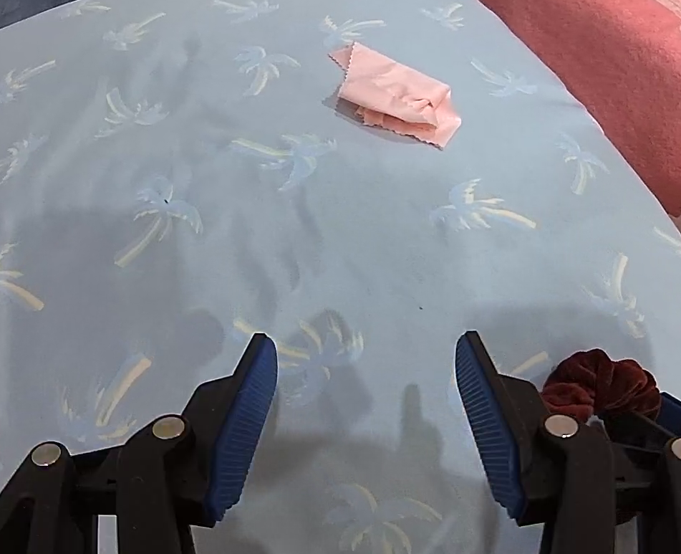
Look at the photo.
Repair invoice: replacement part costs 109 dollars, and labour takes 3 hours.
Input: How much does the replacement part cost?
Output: The replacement part costs 109 dollars.
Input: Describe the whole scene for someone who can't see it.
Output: A pair of black gripper fingers with ribbed blue pads reaches over a pale blue fabric surface printed with palm trees. A small folded pink cloth lies on the fabric, and a dark red scrunchie-like item is by the right finger. A reddish-pink textile fills the top right corner.
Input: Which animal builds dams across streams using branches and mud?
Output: The beaver
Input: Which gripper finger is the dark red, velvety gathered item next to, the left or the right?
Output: The right one
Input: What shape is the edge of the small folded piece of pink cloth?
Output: Its edge is zigzag, like a row of tiny teeth.
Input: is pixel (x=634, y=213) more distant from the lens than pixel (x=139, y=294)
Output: yes
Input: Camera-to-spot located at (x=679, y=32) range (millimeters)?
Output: 299
